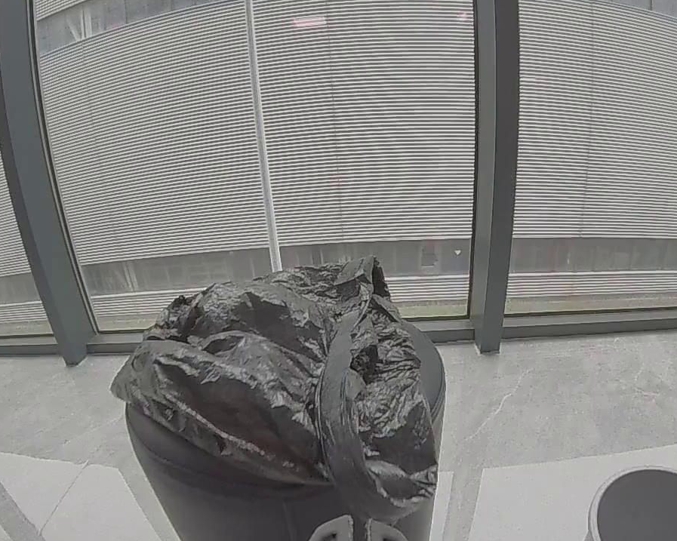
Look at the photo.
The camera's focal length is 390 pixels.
Prompt: 1 metre — is the spot at pixel x=311, y=206 closer than that to the camera? Reply YES or NO.
Response: YES

Prompt: 0.6 metres — is the spot at pixel x=207, y=147 closer than that to the camera? Reply YES or NO.
Response: YES

Prompt: 0.85 metres — is the spot at pixel x=40, y=339 closer than that to the camera? Reply YES or NO.
Response: YES

Prompt: 0.6 metres — is the spot at pixel x=118, y=179 closer than that to the camera? Reply YES or NO.
Response: YES

Prompt: 0.2 metres — is the spot at pixel x=198, y=246 closer than that to the camera? Reply YES or NO.
Response: NO

Prompt: 0.24 metres — is the spot at pixel x=302, y=209 closer than that to the camera? Reply YES or NO.
Response: NO

